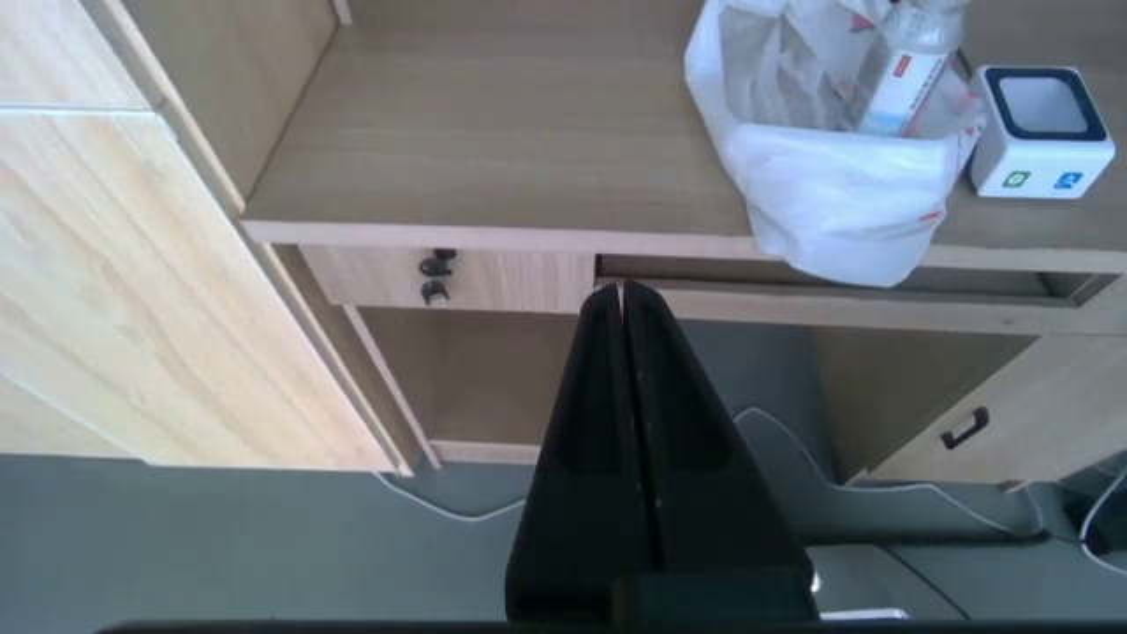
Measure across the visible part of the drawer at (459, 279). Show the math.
True size ≈ 29.1 cm
Endpoints: (315, 275), (593, 284)
Size in pixels = sqrt((593 - 315)^2 + (284 - 275)^2) = 278 px
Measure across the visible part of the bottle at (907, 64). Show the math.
True size ≈ 5.2 cm
Endpoints: (871, 47), (935, 78)
Size in pixels = sqrt((935 - 871)^2 + (78 - 47)^2) = 71 px
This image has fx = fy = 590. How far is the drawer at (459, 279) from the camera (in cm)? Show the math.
Depth = focal length * true size / size in pixels = 590 * 29.1 / 278 = 61.8 cm
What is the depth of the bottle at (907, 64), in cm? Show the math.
Depth = focal length * true size / size in pixels = 590 * 5.2 / 71 = 43.2 cm
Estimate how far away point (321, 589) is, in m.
1.03
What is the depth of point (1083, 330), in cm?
63.6
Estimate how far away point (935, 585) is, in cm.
102.0
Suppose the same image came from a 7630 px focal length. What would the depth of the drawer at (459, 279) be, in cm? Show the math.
Depth = focal length * true size / size in pixels = 7630 * 29.1 / 278 = 798.7 cm
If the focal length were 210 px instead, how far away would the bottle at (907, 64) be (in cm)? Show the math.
Depth = focal length * true size / size in pixels = 210 * 5.2 / 71 = 15.4 cm
